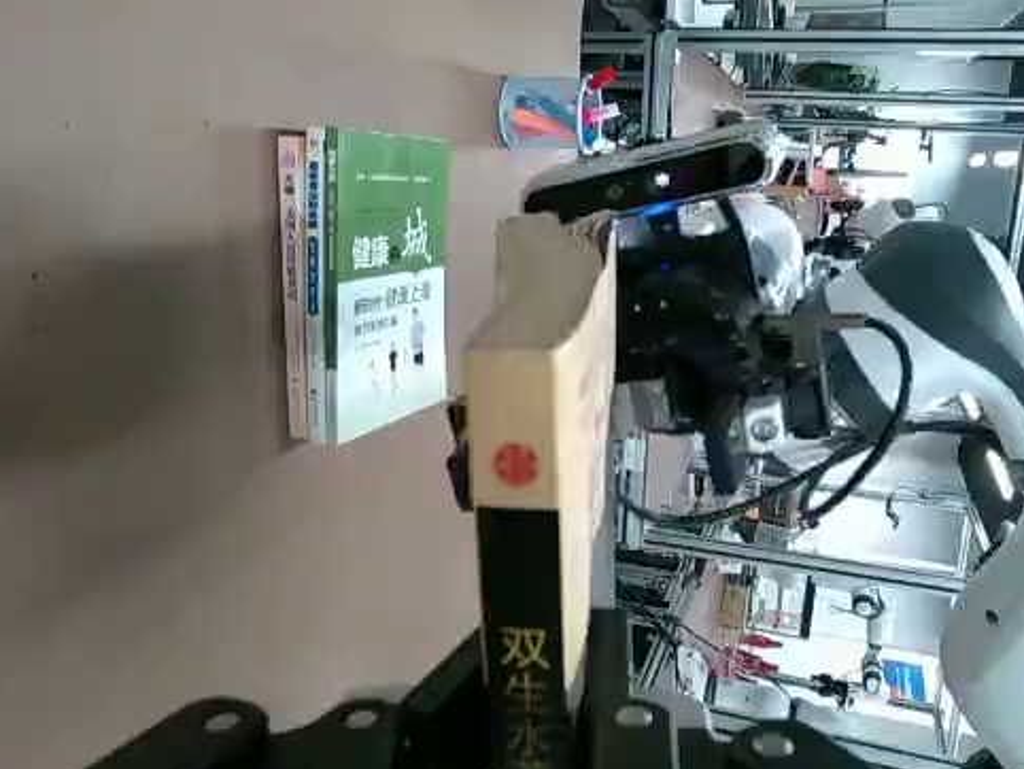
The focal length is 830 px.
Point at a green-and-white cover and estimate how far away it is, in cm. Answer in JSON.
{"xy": [387, 179], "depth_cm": 64.7}
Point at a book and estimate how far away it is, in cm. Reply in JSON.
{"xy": [287, 143], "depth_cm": 58.6}
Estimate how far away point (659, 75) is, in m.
1.77
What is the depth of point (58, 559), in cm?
45.5
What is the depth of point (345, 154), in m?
0.59
